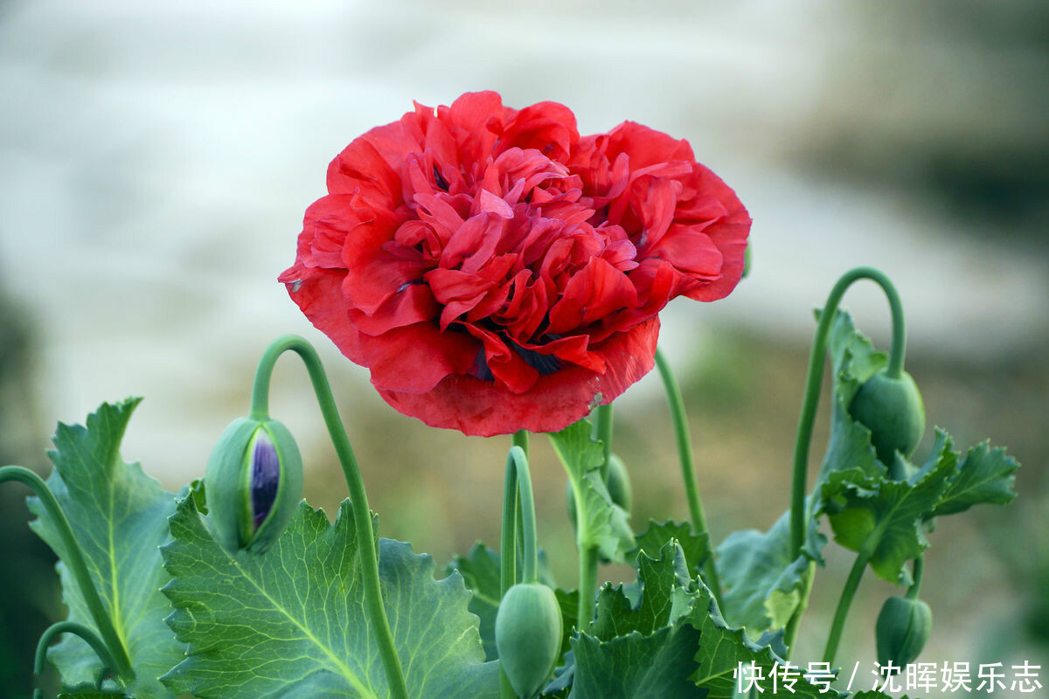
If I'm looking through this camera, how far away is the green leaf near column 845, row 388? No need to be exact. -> It's about 384 mm away.
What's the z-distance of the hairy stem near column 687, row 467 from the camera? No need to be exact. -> The depth is 393 mm.
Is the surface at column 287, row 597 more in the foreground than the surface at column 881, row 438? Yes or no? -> yes
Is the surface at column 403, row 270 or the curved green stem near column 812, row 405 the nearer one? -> The surface at column 403, row 270 is closest.
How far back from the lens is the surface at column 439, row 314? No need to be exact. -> Close to 309 mm.
